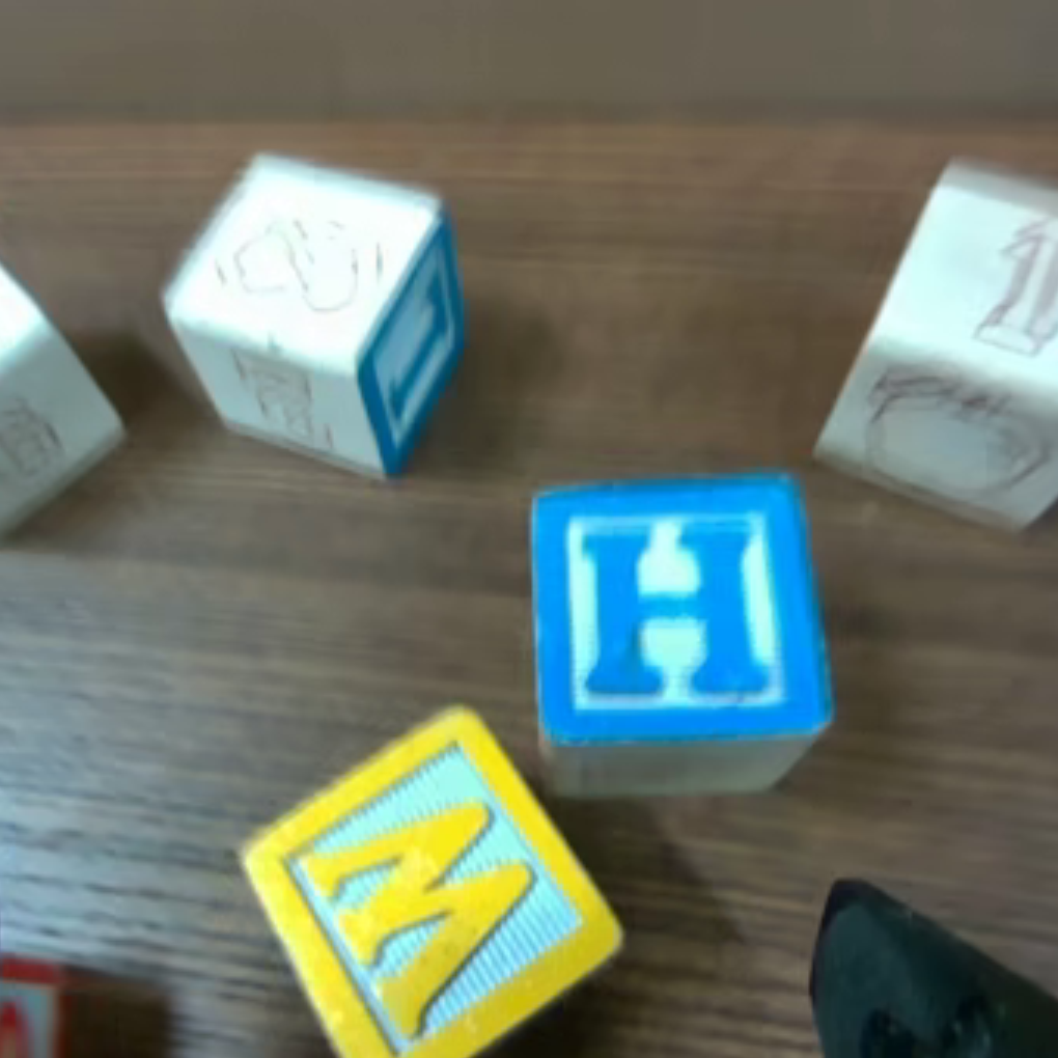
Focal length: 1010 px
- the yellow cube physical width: 3.1 cm
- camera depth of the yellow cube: 10.8 cm
